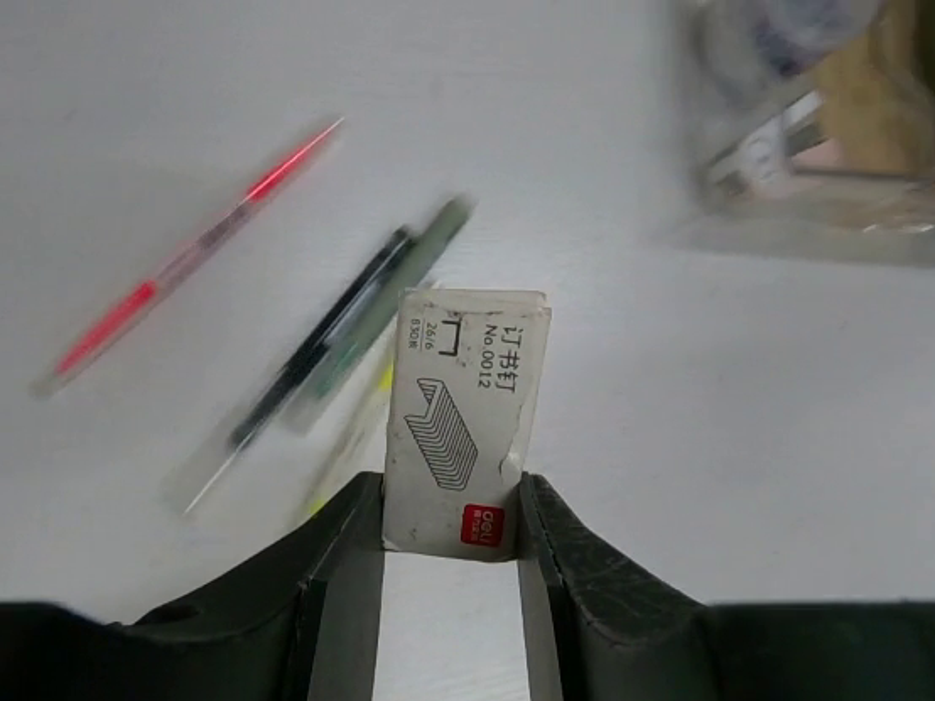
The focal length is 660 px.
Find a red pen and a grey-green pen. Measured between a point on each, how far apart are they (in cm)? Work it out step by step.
Red pen: pixel (125, 313), depth ≈ 24.4 cm
Grey-green pen: pixel (350, 347), depth ≈ 26.2 cm
Difference across the image ≈ 8.1 cm
Depth difference = 26.2 − 24.4 = 1.8 cm
Total distance = √(difference across the image² + depth difference²) = √(8.1² + 1.8²) = 8.3 cm
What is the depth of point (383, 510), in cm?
13.7
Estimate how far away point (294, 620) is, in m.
0.08
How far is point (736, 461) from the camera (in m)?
0.33
